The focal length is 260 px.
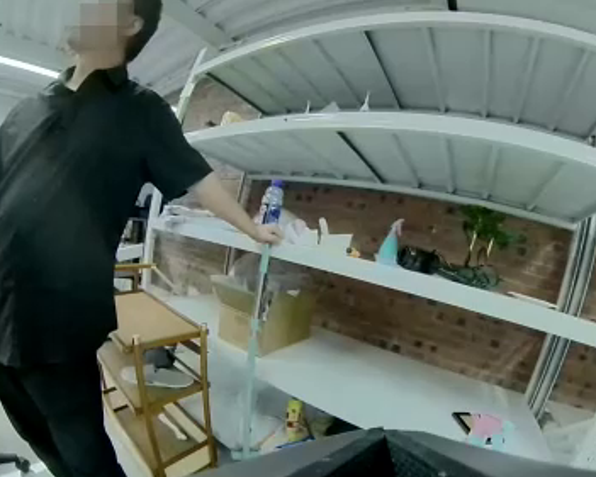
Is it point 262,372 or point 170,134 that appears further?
point 262,372

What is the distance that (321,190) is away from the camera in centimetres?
156.7

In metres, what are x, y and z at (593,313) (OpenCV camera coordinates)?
(1.281, 0.258, 0.618)

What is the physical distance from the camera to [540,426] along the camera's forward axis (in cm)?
55.5

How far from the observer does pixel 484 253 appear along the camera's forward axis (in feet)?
3.212

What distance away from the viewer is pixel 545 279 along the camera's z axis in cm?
79.1

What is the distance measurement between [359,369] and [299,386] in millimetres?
293

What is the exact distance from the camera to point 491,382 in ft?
2.774

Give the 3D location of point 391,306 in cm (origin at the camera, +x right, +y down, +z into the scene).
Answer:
(46.8, 34.1, 121.8)

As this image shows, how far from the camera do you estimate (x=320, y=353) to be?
1.020 metres

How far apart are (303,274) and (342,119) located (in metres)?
0.600

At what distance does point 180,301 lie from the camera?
1.459 meters

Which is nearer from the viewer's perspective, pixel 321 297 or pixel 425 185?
pixel 425 185

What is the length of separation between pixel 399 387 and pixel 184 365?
89.9cm

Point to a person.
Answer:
(72, 255)

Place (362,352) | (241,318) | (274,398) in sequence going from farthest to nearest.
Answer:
(274,398) → (362,352) → (241,318)

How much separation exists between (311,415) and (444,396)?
0.683 m

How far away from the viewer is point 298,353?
39.01 inches
